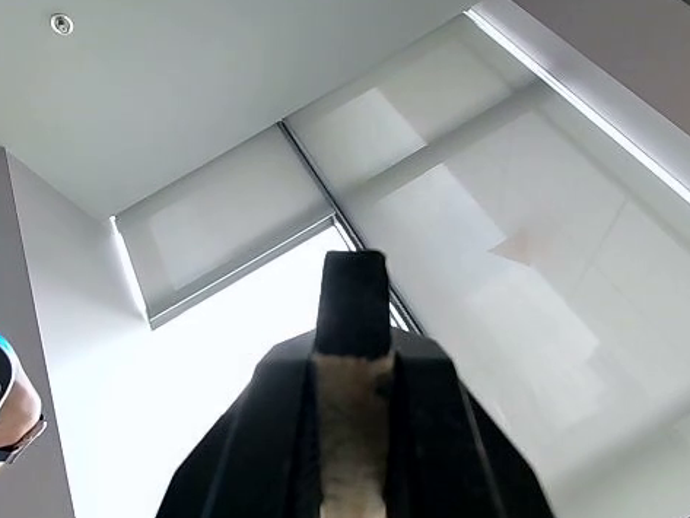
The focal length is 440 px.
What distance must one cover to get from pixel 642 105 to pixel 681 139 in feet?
0.606

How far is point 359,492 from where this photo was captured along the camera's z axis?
79mm

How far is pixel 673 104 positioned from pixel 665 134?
0.338 ft

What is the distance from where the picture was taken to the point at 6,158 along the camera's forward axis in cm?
165.1

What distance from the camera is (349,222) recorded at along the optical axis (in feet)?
6.487

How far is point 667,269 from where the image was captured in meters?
1.589

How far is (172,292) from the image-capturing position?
1999 millimetres

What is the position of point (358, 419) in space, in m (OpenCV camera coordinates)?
(0.002, 0.027, 0.072)

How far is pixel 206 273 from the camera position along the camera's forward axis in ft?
6.572

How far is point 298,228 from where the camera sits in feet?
6.575

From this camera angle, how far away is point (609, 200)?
1.759m

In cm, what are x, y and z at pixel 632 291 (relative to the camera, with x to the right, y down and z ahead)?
(103.9, 11.7, 158.1)

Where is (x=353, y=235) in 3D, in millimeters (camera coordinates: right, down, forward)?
(38, -97, 1934)

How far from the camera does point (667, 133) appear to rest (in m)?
1.592
